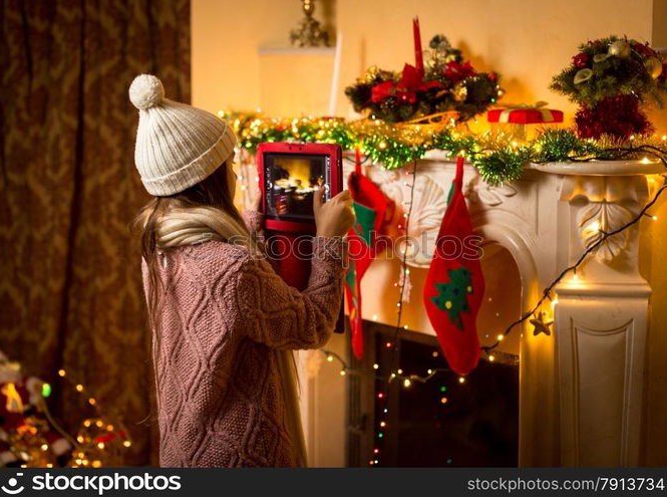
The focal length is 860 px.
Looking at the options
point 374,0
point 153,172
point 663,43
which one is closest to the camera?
point 153,172

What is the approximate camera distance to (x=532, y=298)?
206 centimetres

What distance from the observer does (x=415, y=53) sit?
7.49 feet

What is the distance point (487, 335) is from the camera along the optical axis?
2404 mm

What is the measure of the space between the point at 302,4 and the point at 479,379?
149 centimetres

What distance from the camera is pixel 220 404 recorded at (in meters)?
1.57

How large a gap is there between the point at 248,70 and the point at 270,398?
1903 mm

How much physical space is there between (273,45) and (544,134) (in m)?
1.55

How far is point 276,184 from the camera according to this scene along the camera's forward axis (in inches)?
75.5

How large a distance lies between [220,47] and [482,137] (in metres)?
1.47

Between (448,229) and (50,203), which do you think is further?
(50,203)

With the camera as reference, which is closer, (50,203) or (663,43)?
(663,43)

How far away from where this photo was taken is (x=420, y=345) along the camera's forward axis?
271 centimetres

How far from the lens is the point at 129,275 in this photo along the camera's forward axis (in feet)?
10.7

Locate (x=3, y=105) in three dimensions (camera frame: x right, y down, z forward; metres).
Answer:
(-1.20, -0.52, 3.11)

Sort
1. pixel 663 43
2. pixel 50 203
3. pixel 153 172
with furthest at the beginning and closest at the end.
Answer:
pixel 50 203, pixel 663 43, pixel 153 172

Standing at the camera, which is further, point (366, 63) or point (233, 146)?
point (366, 63)

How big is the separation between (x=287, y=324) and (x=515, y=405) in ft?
4.11

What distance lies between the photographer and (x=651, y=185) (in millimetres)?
1923

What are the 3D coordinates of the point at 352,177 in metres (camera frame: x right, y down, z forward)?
(0.05, -0.19, 2.25)

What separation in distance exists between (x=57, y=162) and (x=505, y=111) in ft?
5.93

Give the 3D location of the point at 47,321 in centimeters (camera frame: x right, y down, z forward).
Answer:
(-107, 27, 322)

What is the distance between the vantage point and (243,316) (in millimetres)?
1487
